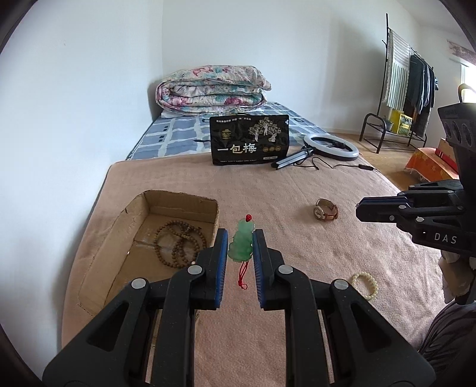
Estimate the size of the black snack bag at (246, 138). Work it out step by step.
Real size: about 23.6 cm
Opposite edges: (210, 140), (289, 137)
Apparent size = sqrt((289 - 210)^2 + (140 - 137)^2) = 79 px
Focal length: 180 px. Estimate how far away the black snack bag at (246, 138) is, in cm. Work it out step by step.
Distance = focal length * real size / apparent size = 180 * 23.6 / 79 = 53.8 cm
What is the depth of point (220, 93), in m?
1.069
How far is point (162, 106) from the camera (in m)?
0.982
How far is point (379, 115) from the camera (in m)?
1.557
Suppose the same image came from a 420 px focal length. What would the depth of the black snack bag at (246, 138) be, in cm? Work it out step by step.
Distance = focal length * real size / apparent size = 420 * 23.6 / 79 = 125.5 cm
